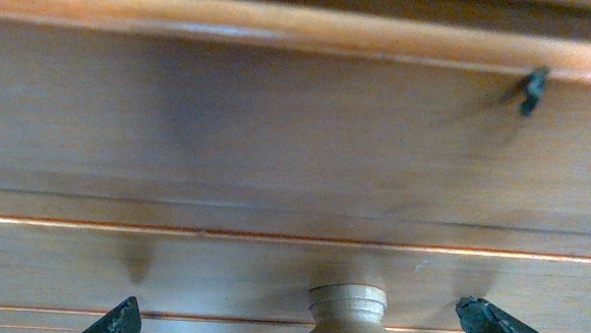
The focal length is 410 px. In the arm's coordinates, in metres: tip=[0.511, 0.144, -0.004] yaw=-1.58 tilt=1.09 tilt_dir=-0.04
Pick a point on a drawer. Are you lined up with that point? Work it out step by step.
Drawer: at (194, 260)
Spot straight below the gripper: (298, 305)
Offset right in the image ≈ -0.024 m
Offset up in the image ≈ 0.001 m
Image right, in the arm's axes = (cos(yaw), sin(yaw)) = (cos(-1.58), sin(-1.58)) = (-0.009, -1.000)
Image up, in the arm's axes = (-sin(yaw), cos(yaw)) = (1.000, -0.009)
Move = offset right × image right + offset up × image up = -0.024 × (-0.009, -1.000) + 0.001 × (1.000, -0.009) = (0.001, 0.024) m
New position = tip + move = (0.511, 0.144) + (0.001, 0.024) = (0.512, 0.168) m
Length of the move = √(0.001² + 0.024²) = 0.024 m
Lined up (within 0.02 m)? 0.024 ≥ 0.02, so no
